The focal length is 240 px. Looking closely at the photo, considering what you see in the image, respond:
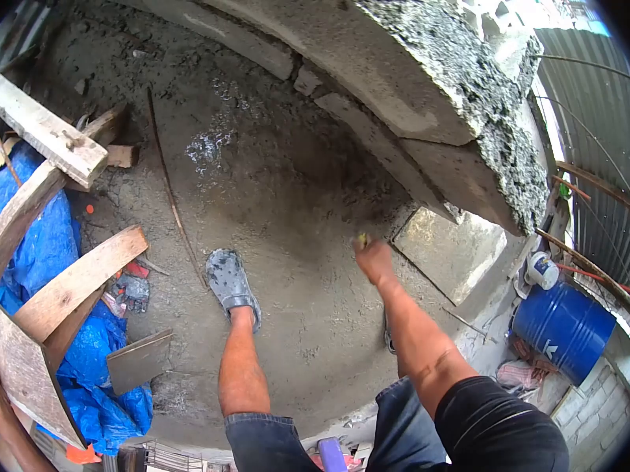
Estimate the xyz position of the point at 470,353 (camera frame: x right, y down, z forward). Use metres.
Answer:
(1.168, 0.851, 1.361)

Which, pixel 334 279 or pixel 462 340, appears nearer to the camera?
pixel 334 279

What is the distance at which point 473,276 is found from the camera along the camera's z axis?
981mm

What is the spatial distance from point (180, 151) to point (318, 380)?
112.5cm

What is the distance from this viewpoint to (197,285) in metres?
0.670

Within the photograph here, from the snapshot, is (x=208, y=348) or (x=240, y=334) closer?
(x=240, y=334)

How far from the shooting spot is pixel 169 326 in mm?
709

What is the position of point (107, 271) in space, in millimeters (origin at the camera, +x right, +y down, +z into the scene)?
(-492, 81, 415)

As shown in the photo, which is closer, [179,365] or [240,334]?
[240,334]

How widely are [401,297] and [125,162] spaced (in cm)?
69.7

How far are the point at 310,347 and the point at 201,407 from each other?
81.9 centimetres

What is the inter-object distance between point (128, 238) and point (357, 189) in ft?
2.068

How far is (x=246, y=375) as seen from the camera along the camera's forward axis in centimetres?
44.3

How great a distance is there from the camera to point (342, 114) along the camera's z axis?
43.6cm

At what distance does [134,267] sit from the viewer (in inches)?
23.14

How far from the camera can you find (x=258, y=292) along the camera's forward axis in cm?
72.7

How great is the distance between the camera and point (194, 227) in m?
0.601

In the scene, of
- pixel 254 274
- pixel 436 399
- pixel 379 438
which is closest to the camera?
pixel 436 399

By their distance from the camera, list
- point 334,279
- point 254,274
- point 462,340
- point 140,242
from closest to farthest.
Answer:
point 140,242 < point 254,274 < point 334,279 < point 462,340

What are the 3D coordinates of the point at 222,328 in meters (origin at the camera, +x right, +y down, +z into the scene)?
(-0.321, 0.326, 0.764)

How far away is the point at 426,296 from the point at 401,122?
2.801 ft

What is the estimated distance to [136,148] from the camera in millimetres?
474

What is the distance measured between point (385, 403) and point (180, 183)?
0.789 meters
